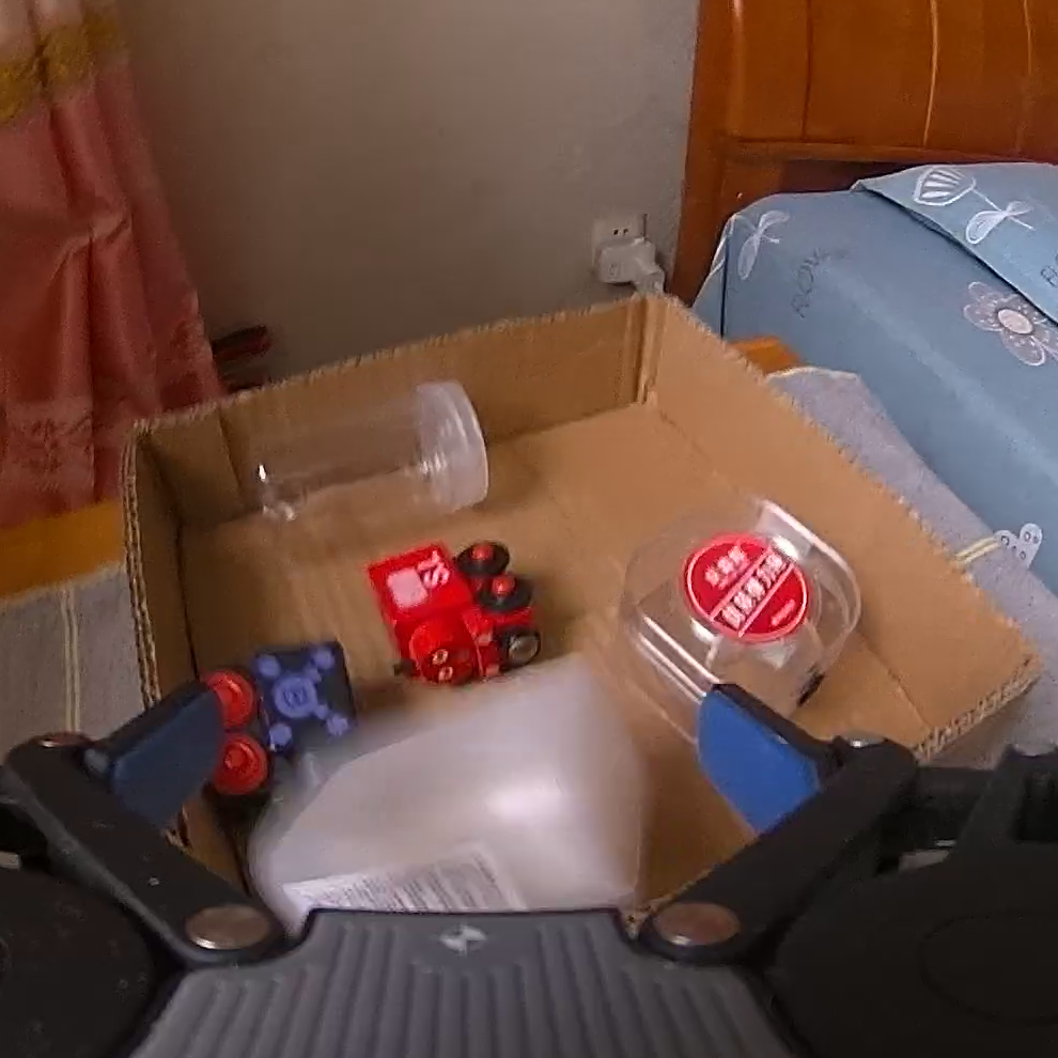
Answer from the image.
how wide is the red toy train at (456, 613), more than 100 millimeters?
no
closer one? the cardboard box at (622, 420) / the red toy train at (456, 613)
red toy train
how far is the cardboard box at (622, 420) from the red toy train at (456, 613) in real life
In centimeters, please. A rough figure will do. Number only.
17
